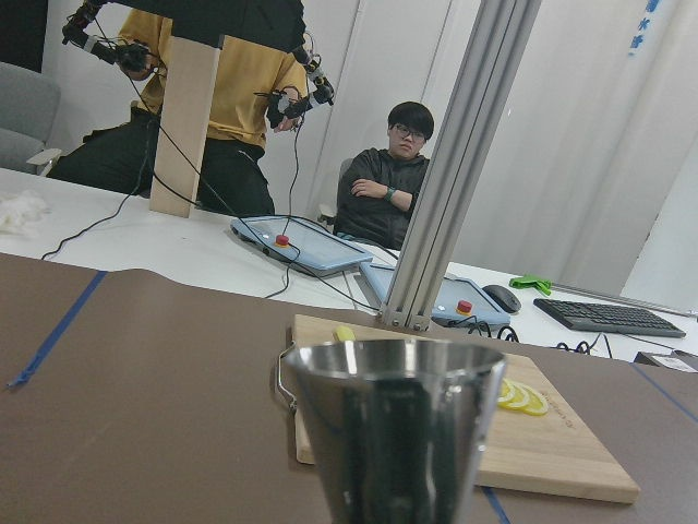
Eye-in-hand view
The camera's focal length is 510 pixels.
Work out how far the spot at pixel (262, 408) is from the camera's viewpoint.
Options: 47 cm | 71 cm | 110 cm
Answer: 47 cm
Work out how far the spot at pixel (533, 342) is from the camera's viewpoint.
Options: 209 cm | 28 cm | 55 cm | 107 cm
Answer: 107 cm
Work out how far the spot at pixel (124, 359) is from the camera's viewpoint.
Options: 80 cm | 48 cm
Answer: 48 cm
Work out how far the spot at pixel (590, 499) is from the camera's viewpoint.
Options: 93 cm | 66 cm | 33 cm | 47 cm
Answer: 47 cm
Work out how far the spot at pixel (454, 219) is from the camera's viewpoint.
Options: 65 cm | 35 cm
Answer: 65 cm
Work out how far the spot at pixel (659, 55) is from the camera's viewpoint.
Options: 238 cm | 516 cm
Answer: 238 cm
